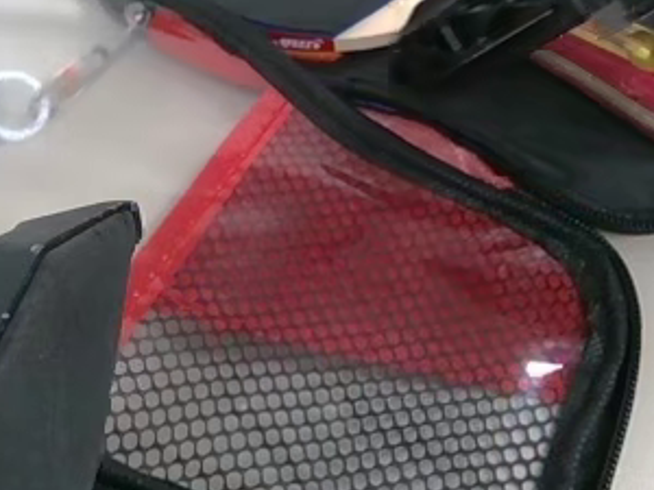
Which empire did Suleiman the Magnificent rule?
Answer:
Suleiman the Magnificent ruled the Ottoman Empire.
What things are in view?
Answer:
A black and red zippered mesh pouch, a clear ring at the left, some partly visible items at the top, and black gripper parts.
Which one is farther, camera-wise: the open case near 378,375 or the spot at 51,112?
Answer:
The spot at 51,112 is more distant.
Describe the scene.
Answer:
A zippered pouch with black edging, red trim and a see-through mesh panel lies on a pale surface. Part of the mesh looks red and the rest looks grey. Dark gripper parts show at the left and the top, and a few other items are partly visible along the top edge.
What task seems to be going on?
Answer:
The gripper seems to be handling the zippered pouch or the items in it, though the exact task isn't clear.
